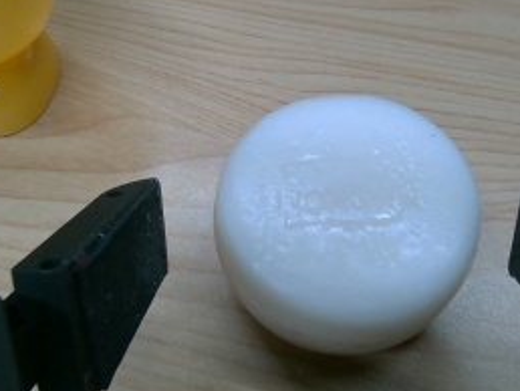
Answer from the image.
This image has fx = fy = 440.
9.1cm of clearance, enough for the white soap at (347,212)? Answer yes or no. Yes
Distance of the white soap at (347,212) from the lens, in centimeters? Around 9.9cm
